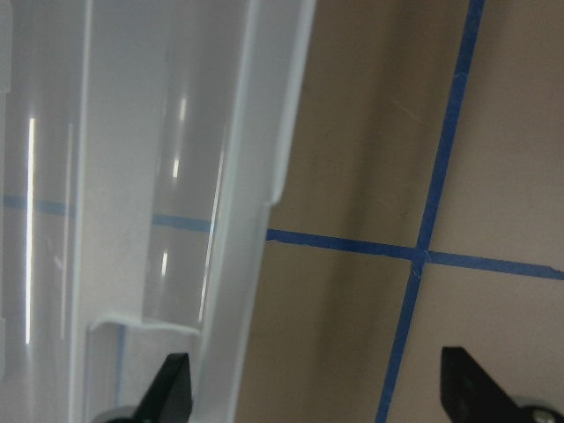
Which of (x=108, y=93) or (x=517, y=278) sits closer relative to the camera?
(x=108, y=93)

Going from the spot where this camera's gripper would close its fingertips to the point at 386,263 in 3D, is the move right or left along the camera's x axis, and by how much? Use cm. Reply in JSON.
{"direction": "right", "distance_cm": 7.0}

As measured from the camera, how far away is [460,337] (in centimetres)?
33.9

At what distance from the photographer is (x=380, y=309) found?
33.6 centimetres

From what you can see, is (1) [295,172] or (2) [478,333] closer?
(1) [295,172]

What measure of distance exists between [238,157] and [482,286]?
0.218 m

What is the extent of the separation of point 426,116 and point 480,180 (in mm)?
63

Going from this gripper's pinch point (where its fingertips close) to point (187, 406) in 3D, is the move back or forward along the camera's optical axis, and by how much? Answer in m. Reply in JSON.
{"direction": "back", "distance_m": 0.022}

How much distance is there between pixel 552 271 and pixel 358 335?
160 millimetres

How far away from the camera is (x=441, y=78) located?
28.7 cm

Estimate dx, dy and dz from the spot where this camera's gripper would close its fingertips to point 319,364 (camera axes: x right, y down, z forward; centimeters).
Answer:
(1.9, 7.4, 19.2)

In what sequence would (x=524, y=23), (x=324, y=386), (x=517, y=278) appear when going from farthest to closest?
(x=324, y=386) > (x=517, y=278) > (x=524, y=23)

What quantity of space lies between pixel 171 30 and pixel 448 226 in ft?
0.817

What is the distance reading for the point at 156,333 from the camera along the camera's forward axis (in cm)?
34.7

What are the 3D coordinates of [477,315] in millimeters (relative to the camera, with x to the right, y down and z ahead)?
(157, 84, 333)

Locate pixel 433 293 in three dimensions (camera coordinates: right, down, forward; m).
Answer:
(0.120, 0.066, 0.330)

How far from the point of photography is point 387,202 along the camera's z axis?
1.023 feet

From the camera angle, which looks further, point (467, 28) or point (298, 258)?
point (298, 258)

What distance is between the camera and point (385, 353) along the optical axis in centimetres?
34.6

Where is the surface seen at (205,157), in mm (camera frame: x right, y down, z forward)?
(-59, -41, 309)

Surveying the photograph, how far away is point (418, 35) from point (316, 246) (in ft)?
0.550

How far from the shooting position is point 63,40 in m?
0.290

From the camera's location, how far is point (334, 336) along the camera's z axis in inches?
13.55

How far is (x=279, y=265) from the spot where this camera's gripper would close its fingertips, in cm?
17.1

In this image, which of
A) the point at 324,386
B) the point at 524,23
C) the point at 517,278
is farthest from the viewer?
the point at 324,386

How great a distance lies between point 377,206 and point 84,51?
0.242 meters

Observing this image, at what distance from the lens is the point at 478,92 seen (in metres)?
0.288
